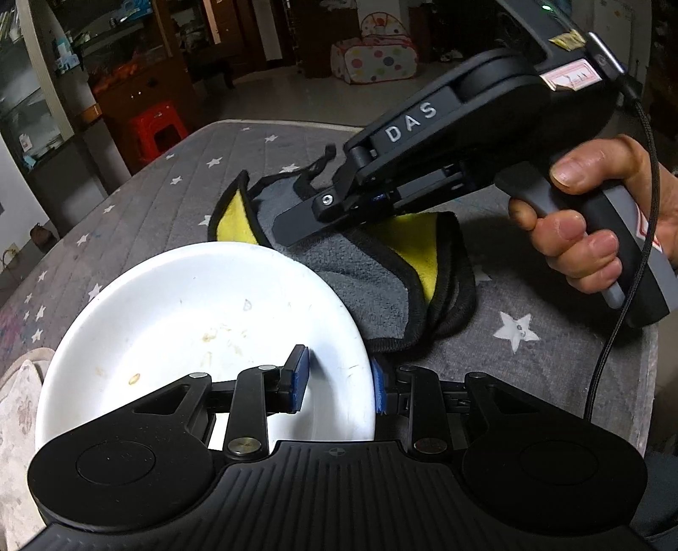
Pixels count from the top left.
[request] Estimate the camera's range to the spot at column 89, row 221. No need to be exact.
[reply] The z-distance from the camera to the spot at column 89, row 221 is 370 mm.
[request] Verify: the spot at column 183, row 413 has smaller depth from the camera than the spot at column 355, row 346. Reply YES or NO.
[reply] YES.
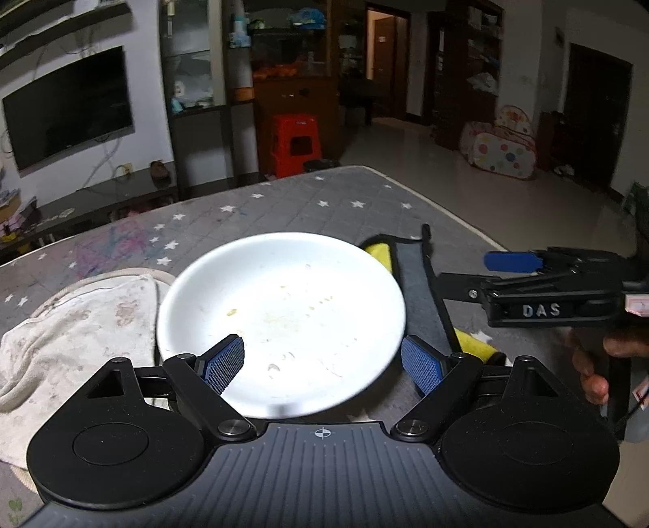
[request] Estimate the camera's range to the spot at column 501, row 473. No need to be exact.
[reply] The z-distance from the camera to the spot at column 501, row 473 is 40 mm.
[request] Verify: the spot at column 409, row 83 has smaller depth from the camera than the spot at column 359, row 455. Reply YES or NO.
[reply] NO.
